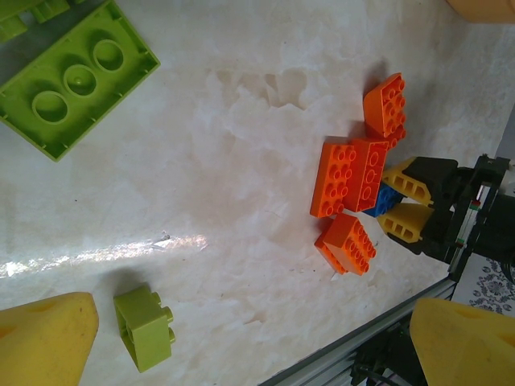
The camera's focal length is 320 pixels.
(1) If one sentence says the big green plate at pixel [76, 76] is not left of centre and another says the big green plate at pixel [76, 76] is not right of centre, which sentence is correct, the second or the first?
Solution: The second.
(2) Which direction, left or right, in the camera's frame, would you tell someone to slide the gripper so it sits level with the small green lego at pixel [145, 328] side to side?
Solution: Left.
(3) Moving the big green plate at pixel [76, 76] which way, right or left, would make it more off-centre in the picture?
Solution: Left.
